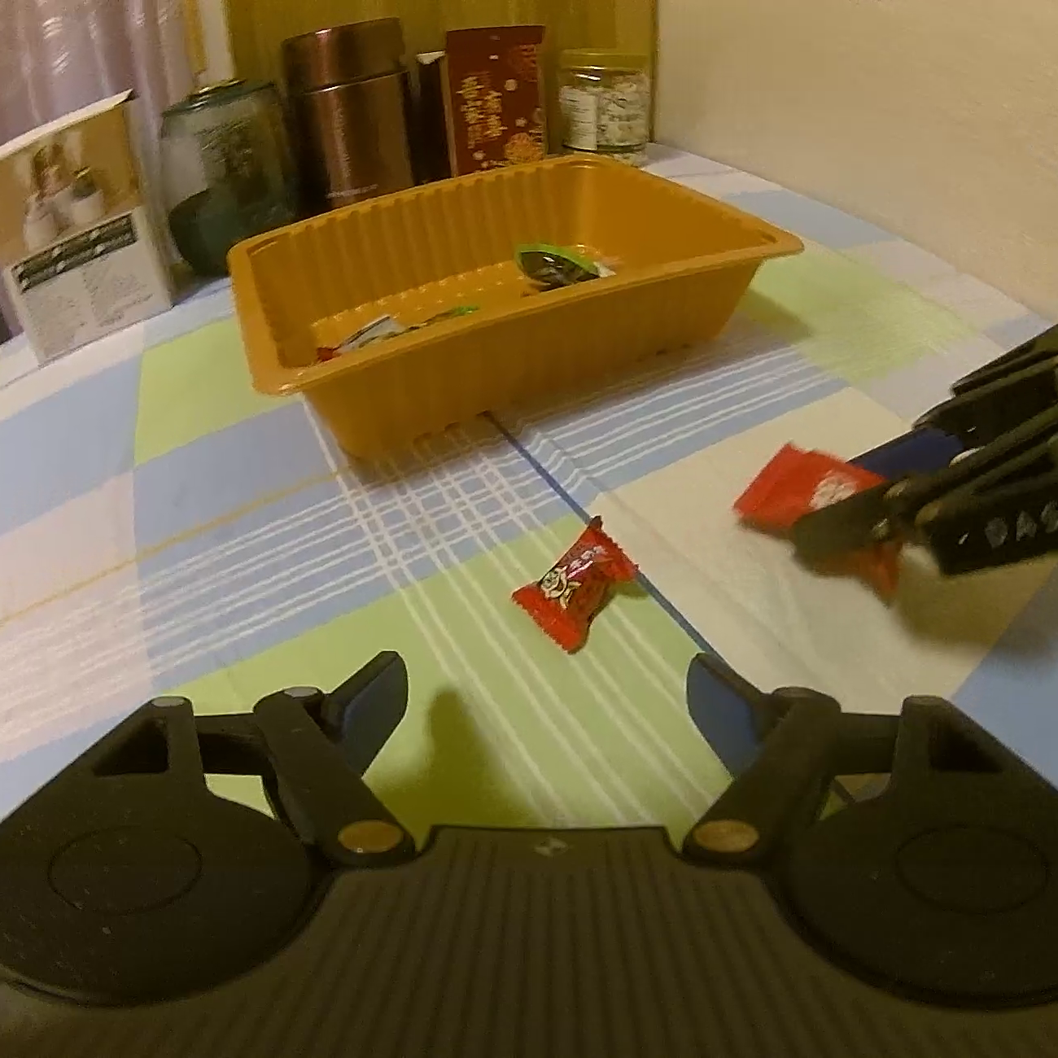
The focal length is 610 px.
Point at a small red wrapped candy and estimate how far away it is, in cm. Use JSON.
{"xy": [575, 584], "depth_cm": 19.8}
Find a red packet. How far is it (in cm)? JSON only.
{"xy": [496, 98], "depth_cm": 47.3}
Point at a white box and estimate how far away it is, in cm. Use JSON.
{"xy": [73, 237], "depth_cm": 31.5}
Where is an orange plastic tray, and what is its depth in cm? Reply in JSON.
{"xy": [484, 383], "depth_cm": 26.0}
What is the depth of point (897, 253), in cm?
44.3
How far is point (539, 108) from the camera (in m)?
0.504
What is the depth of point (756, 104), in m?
0.539
